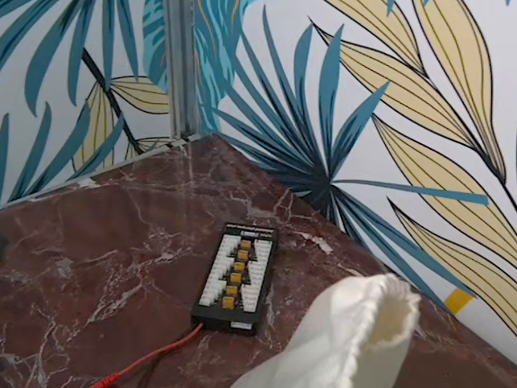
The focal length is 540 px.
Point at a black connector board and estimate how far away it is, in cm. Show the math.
Location: (240, 278)
Edges: (207, 271), (266, 282)
Size in pixels = √((266 − 207)² + (282 − 271)²) = 60 px
Actual size ≈ 6.6 cm
Distance = focal length × actual size ÷ size in pixels = 540 × 6.6 ÷ 60 = 59.4 cm
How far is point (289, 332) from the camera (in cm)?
56.1
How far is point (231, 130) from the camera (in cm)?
82.4
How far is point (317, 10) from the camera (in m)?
0.63
